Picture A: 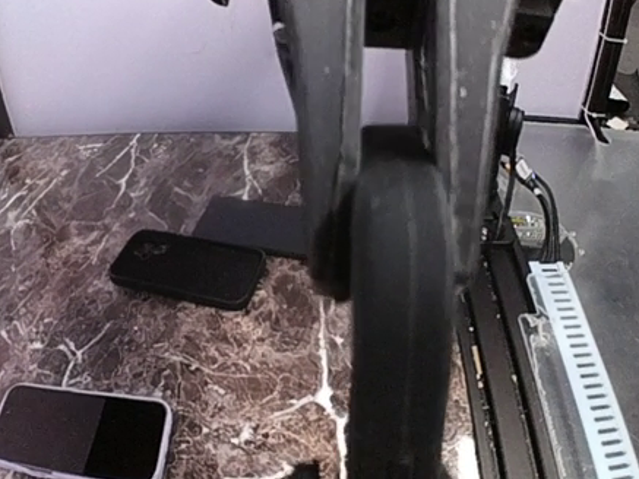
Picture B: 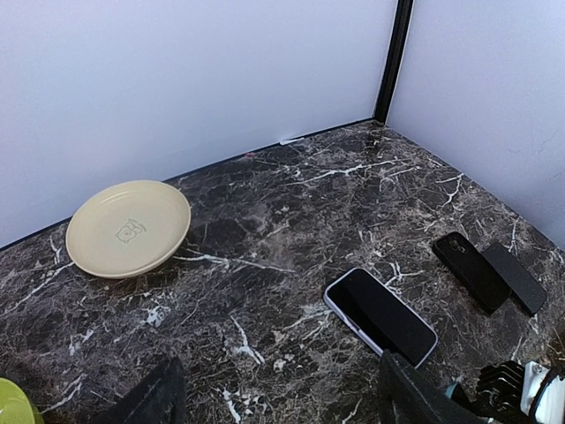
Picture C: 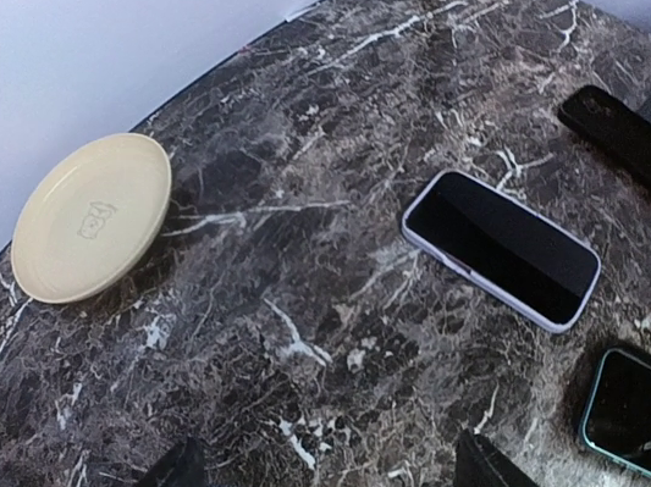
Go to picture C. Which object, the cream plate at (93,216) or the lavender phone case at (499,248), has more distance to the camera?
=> the cream plate
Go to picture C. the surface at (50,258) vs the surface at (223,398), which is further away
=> the surface at (50,258)
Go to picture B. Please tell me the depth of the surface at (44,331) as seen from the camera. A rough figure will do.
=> approx. 0.29 metres
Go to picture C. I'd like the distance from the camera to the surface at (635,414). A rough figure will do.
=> approx. 0.20 metres
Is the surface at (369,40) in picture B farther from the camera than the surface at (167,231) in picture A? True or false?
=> true
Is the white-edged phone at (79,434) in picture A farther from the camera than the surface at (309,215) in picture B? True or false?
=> false
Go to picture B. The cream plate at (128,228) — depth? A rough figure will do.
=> approx. 0.43 metres
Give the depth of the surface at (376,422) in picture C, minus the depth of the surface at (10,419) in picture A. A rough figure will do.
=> -0.08 metres
